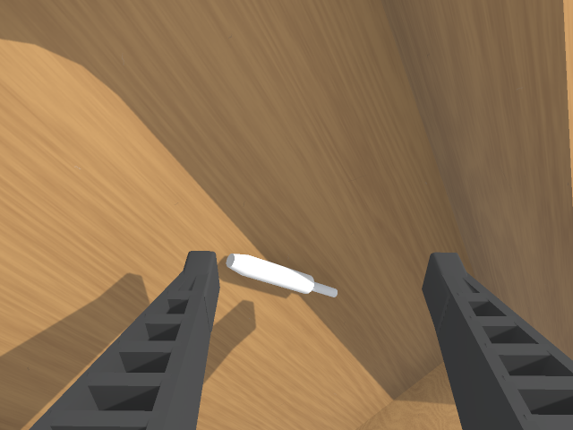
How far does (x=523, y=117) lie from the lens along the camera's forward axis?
11.4 cm

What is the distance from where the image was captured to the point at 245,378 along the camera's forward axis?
0.692 ft

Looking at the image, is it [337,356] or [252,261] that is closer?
[252,261]

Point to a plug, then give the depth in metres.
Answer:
(277, 274), 0.171 metres

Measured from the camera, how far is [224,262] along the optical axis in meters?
0.167

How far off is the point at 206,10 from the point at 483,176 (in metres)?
0.109

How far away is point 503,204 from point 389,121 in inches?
2.01

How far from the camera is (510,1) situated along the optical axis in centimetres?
9.2

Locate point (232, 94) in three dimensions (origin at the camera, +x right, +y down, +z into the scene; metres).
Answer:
(-0.017, -0.037, 0.134)

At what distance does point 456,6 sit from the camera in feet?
0.356

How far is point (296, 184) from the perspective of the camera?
0.162 meters

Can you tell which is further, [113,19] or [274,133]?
[274,133]

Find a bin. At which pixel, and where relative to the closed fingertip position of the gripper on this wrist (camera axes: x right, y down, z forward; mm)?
(284, 179), offset (-12, -31, 21)

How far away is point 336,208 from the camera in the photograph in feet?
0.579

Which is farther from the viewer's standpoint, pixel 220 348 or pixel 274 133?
pixel 220 348

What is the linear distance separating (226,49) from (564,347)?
0.640 feet

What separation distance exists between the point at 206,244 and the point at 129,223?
0.029 metres

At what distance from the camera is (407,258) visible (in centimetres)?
21.3

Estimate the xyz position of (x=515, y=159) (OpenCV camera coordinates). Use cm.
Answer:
(6.9, -1.7, 13.1)
